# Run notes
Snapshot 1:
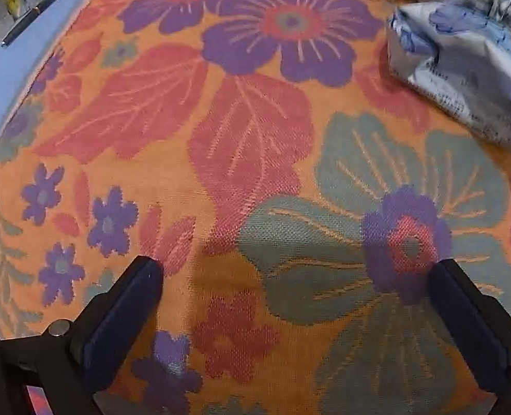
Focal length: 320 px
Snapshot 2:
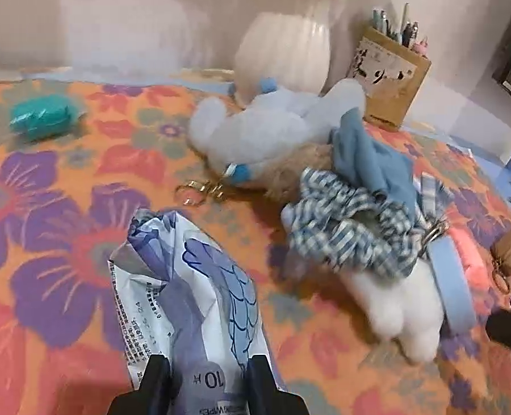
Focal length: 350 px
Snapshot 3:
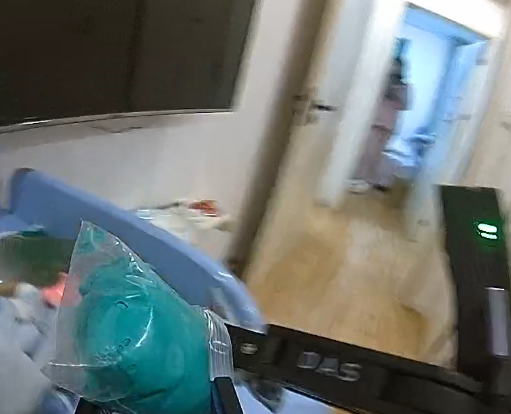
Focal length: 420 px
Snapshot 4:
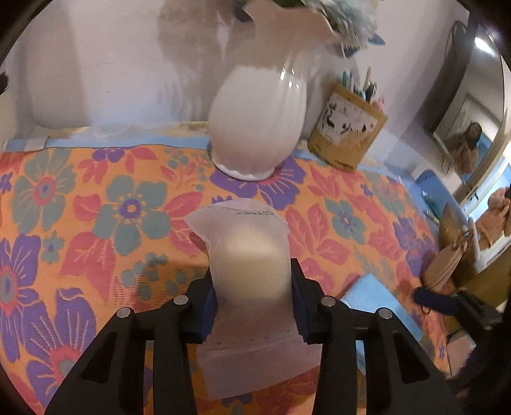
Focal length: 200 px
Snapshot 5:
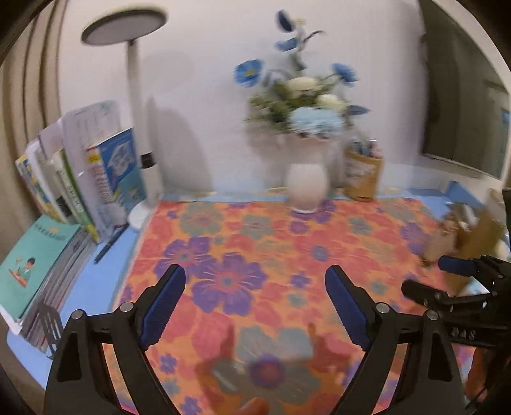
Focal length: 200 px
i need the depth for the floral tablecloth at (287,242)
348 millimeters
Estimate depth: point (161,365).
166 millimeters
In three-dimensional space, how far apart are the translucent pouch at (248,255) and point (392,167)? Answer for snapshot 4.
578 millimeters
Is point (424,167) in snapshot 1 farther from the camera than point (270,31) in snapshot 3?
no
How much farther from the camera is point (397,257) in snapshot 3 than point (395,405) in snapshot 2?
3376 millimeters
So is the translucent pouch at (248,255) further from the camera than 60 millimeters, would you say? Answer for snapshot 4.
yes
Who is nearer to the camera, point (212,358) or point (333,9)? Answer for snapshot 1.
point (212,358)
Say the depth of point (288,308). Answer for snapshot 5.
242 millimeters
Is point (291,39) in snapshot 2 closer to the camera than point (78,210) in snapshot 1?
no
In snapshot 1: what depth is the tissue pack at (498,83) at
95 millimeters
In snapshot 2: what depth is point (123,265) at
124 millimeters
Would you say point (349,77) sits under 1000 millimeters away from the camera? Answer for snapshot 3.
no
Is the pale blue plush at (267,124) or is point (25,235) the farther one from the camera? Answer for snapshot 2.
the pale blue plush at (267,124)
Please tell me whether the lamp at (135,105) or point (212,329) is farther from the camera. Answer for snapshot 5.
the lamp at (135,105)
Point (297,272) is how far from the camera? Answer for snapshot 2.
200 millimeters
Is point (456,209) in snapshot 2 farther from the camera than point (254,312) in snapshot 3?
no
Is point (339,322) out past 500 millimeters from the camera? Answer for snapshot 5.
no
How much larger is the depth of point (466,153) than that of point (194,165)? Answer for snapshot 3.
1018 millimeters
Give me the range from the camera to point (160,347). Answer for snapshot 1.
104 millimeters
